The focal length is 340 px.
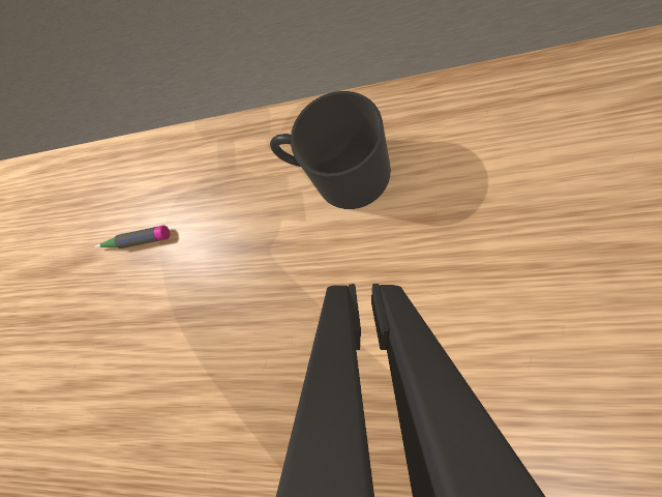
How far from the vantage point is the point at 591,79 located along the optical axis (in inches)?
13.85

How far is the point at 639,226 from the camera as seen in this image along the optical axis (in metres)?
0.309

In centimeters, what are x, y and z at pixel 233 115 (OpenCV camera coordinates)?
(-13.1, -17.8, 45.8)

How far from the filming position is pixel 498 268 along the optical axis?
0.330 m

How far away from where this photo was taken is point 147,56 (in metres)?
1.586

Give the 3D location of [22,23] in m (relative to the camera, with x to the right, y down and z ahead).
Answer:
(-1.729, -1.260, 1.911)

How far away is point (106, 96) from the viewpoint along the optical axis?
5.215 feet

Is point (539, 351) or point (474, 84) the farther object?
point (474, 84)

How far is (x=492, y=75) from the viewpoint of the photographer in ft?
1.246

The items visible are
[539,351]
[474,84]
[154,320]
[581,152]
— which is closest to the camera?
[539,351]

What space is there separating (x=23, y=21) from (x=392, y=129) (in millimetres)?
2613

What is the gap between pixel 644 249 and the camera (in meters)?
0.304

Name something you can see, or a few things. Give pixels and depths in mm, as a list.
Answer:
- mug [339,147]: 401 mm
- marker [138,237]: 425 mm

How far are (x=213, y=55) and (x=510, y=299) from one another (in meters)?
1.611

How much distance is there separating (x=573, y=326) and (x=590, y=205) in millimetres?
116

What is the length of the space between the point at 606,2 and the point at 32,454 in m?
1.767

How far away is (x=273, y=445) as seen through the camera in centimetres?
34.2

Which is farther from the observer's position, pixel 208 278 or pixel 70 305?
pixel 70 305
